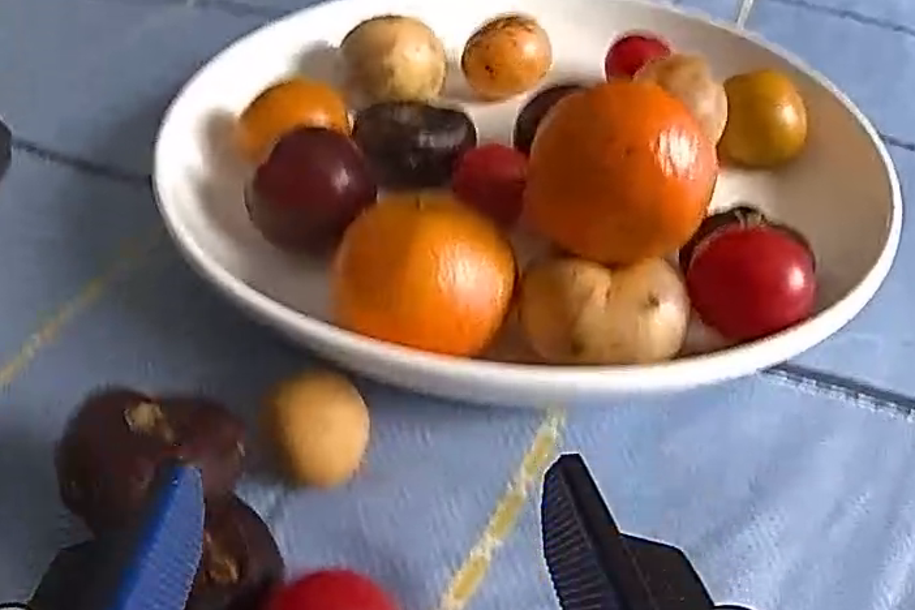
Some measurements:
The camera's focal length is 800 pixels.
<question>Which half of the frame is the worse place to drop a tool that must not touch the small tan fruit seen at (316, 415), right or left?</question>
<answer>Left.</answer>
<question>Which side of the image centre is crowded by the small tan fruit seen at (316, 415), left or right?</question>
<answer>Left.</answer>
